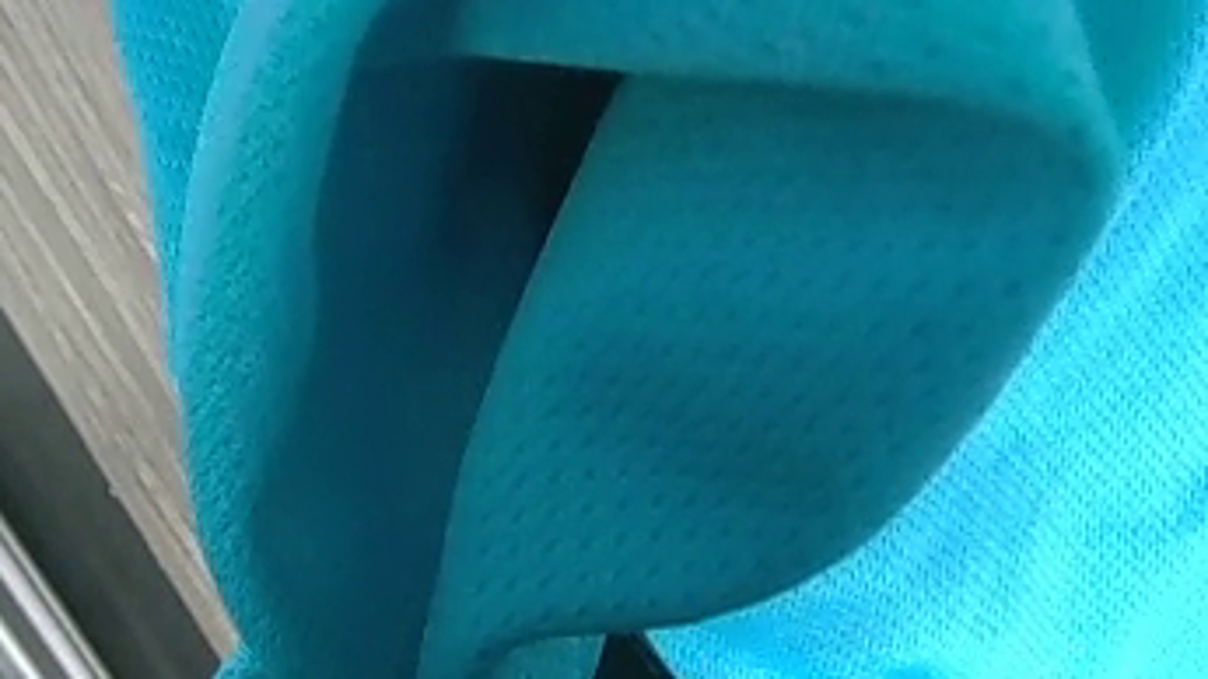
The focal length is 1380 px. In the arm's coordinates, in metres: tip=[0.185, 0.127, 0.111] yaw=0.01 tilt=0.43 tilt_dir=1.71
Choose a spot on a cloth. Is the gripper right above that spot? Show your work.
Cloth: pixel (901, 148)
Going straight down, the gripper lands at: (504, 595)
Error right in the image ≈ 0.026 m
Error up in the image ≈ 0.062 m
Image right, in the arm's axes = (cos(yaw), sin(yaw)) = (cos(0.01), sin(0.01)) = (1.000, 0.010)
Image up, in the arm's axes = (-sin(yaw), cos(yaw)) = (-0.010, 1.000)
Move = error right * image right + error up * image up = 0.026 * (1.000, 0.010) + 0.062 * (-0.010, 1.000) = (0.025, 0.062) m
Target = tip + move = (0.185, 0.127) + (0.025, 0.062) = (0.210, 0.189) m
Length of the move = sqrt(0.025^2 + 0.062^2) = 0.067 m
Lined up (within 0.02 m)? 0.067 >= 0.02, so no
